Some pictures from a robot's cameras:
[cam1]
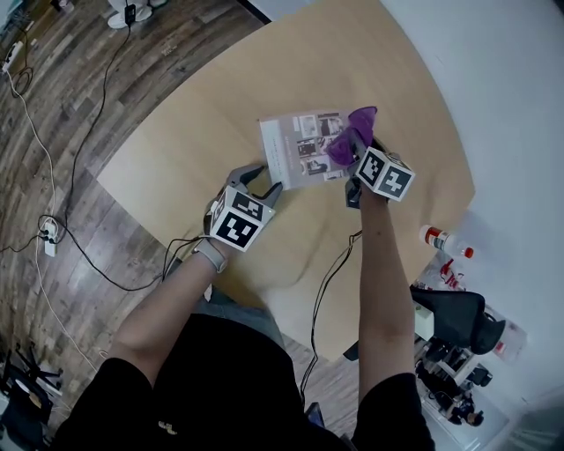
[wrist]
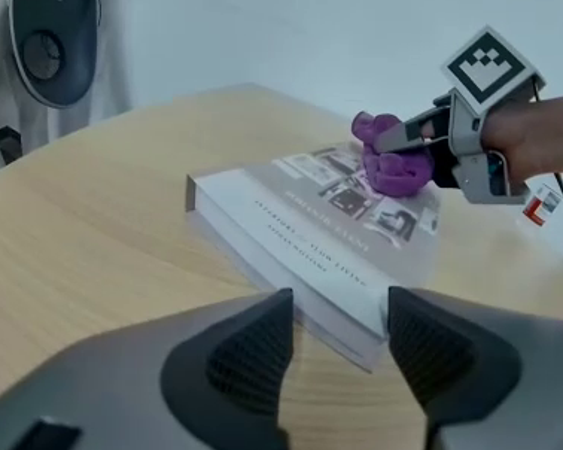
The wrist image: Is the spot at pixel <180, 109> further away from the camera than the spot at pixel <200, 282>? Yes
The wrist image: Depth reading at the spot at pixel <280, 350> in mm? 95 mm
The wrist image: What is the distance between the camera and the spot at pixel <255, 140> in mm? 325 mm
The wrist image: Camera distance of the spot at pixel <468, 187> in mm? 167 mm
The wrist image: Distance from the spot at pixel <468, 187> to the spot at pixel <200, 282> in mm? 240 mm
